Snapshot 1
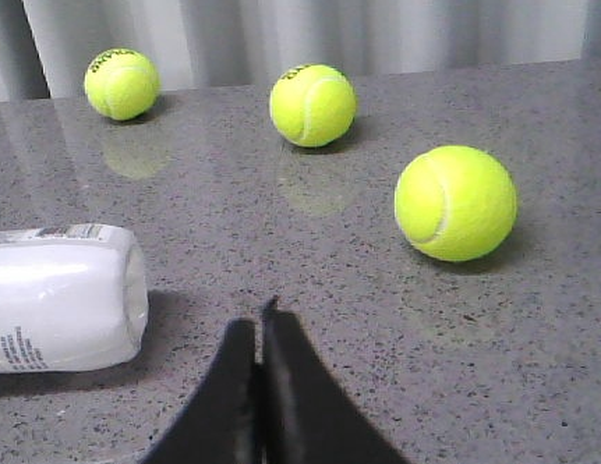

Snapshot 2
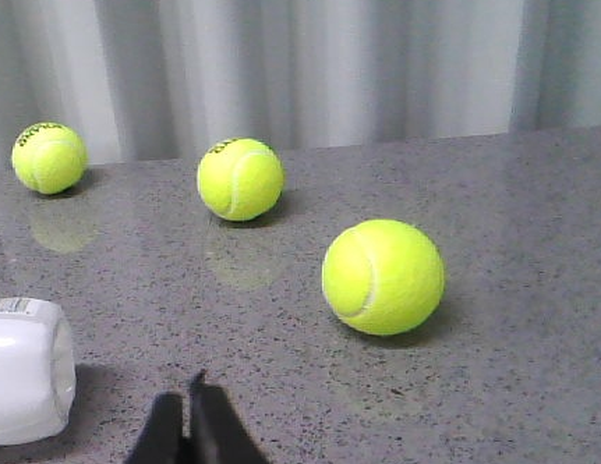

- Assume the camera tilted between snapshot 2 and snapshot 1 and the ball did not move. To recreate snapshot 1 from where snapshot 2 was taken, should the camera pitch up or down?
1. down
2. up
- 1. down
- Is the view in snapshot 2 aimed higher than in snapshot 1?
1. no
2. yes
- 2. yes
